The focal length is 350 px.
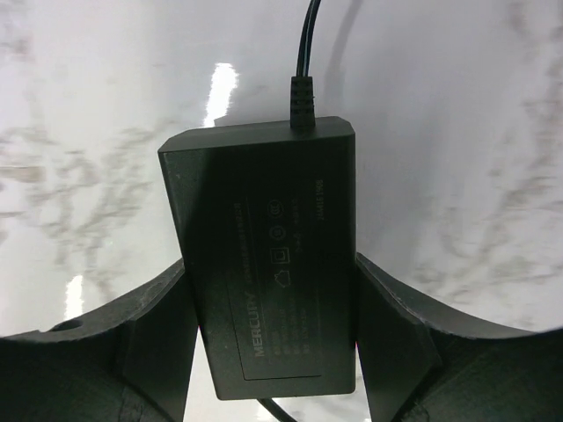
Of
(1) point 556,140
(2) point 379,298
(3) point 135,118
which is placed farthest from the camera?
(3) point 135,118

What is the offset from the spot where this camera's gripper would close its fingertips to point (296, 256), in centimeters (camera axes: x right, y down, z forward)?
(0.7, -0.6, -3.7)

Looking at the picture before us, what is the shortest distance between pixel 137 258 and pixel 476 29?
0.571ft

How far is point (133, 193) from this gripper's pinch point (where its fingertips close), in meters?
0.074

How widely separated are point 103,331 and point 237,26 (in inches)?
4.40

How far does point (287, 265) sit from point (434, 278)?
3.09 inches

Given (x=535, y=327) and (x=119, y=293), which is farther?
(x=119, y=293)

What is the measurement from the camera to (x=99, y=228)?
6.77 inches

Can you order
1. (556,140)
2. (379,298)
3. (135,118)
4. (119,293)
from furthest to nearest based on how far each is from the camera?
1. (119,293)
2. (135,118)
3. (556,140)
4. (379,298)

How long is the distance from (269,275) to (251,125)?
0.057m

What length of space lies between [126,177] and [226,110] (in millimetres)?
59

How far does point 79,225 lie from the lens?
17.3 centimetres

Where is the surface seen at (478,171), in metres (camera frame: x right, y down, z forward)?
(0.077, -0.016, 0.133)

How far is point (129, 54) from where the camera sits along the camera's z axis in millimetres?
137

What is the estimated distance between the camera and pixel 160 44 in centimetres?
13.4

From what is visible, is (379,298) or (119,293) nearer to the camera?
(379,298)

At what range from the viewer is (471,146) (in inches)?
5.10

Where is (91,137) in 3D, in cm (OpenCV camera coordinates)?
(-8.5, -3.3, 15.4)

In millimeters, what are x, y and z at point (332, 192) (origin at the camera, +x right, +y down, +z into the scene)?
(16, -6, 103)

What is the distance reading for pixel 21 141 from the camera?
6.30 inches

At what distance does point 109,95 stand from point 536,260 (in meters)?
0.193

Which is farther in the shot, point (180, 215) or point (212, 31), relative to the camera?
point (212, 31)

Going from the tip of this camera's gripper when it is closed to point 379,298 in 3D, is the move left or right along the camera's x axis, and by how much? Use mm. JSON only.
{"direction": "right", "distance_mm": 31}

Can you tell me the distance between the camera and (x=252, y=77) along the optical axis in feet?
0.436

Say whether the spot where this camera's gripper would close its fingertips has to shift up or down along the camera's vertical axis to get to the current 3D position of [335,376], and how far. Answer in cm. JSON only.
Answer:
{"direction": "down", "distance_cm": 4.2}

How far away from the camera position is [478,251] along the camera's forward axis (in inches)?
5.70

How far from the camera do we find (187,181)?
0.103m
